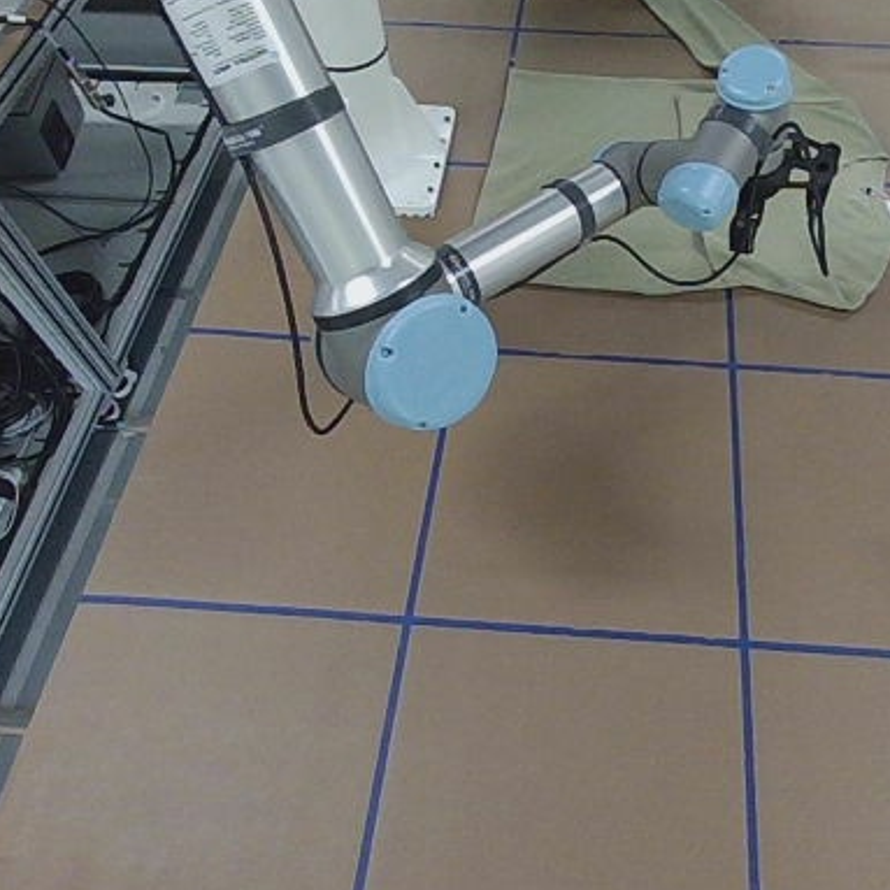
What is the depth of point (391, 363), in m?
0.67
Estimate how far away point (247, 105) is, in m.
0.62
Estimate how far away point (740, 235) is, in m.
1.10
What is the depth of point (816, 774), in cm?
92.0
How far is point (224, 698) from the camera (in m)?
0.97
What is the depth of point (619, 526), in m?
1.09
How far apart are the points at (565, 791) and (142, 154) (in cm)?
223.1
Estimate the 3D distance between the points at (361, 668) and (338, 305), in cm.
49.9
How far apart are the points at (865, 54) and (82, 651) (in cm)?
161.7
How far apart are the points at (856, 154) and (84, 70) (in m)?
1.65
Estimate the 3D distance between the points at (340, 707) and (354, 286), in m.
0.53
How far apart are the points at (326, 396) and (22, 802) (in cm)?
56.8
